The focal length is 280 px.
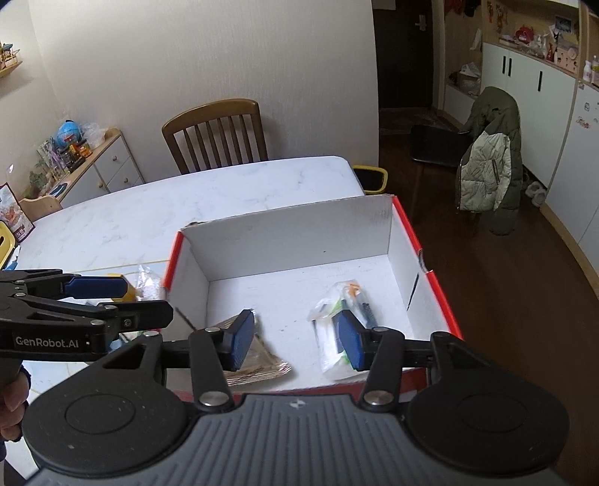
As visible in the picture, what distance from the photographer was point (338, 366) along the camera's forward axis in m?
0.275

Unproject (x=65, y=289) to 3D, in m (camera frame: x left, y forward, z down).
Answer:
(0.184, 0.165, 0.032)

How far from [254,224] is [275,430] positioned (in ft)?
1.031

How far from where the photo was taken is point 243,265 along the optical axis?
0.397 m

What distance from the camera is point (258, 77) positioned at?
3.496 feet

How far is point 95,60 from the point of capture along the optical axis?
2.767 feet

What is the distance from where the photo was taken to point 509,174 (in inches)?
34.28

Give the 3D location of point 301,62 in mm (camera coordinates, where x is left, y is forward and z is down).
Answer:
(-21, 1026, -816)

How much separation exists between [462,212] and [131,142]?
192.8cm

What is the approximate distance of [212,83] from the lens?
3.478 feet

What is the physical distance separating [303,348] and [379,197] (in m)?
0.205

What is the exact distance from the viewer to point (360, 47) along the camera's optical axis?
0.974 m

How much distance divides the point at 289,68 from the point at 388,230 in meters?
1.034

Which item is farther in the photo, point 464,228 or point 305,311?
point 464,228

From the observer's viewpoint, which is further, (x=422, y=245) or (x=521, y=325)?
(x=422, y=245)

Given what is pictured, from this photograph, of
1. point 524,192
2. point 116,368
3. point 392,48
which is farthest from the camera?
point 392,48

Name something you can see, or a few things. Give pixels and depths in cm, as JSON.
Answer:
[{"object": "crumpled bronze foil packet", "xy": [268, 368], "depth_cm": 29.4}, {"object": "wooden chair", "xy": [217, 135], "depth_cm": 118.6}, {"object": "jacket-draped chair", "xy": [490, 164], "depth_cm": 94.8}, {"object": "yellow-rimmed bin", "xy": [370, 177], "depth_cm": 136.2}, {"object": "white bag", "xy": [148, 283], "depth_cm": 38.6}, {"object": "shoebox", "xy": [442, 299], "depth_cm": 22.4}]

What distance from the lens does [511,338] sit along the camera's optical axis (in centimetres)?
93.4
